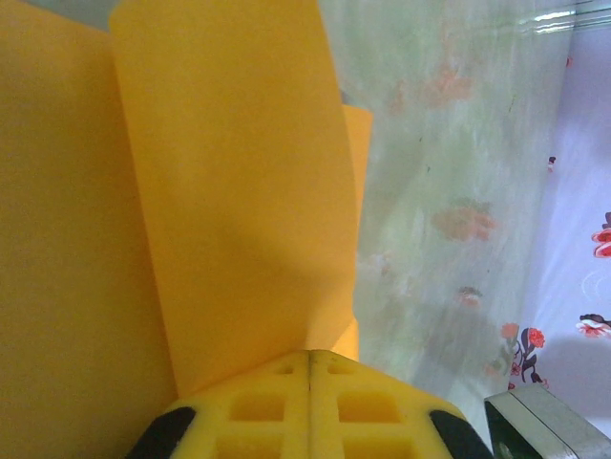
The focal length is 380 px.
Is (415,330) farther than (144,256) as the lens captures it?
Yes

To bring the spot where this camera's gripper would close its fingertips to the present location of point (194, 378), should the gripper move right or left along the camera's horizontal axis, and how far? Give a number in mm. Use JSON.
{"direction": "left", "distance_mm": 22}

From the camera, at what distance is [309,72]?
0.082 metres

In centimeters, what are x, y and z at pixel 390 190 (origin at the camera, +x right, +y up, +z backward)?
(3.1, 1.4, -13.4)

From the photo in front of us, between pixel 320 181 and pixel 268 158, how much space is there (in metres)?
0.017

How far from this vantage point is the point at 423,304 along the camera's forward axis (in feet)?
0.598

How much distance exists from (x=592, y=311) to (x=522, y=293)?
14.1 centimetres

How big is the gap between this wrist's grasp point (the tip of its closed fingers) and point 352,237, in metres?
0.032

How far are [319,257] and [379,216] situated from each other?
4.4 cm

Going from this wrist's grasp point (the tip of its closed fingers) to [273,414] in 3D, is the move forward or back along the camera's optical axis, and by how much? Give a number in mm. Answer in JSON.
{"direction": "back", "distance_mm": 24}

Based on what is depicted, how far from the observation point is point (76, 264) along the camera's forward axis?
0.053 metres

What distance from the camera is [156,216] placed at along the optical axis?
0.203ft

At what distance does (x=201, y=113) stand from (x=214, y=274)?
1.16 inches

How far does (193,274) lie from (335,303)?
0.155 feet

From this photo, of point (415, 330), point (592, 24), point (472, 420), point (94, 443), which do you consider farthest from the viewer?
point (592, 24)

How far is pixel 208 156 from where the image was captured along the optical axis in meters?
0.066

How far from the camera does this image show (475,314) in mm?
289

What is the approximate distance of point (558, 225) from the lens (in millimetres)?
614

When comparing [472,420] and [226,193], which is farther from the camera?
[472,420]

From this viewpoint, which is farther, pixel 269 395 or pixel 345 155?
pixel 345 155

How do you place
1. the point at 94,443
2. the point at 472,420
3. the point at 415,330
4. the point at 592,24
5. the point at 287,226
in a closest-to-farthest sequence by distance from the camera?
the point at 94,443 → the point at 287,226 → the point at 415,330 → the point at 472,420 → the point at 592,24

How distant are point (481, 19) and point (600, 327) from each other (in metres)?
0.577

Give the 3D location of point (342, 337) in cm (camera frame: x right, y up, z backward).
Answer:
(1.1, -3.2, -11.1)

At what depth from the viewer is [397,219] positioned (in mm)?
143

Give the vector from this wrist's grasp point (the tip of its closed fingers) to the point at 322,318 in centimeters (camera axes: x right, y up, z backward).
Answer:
(0.3, 0.6, -0.3)

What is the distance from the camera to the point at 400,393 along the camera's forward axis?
6.9 cm

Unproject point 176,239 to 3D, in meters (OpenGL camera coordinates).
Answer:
(-0.022, -0.002, -0.065)
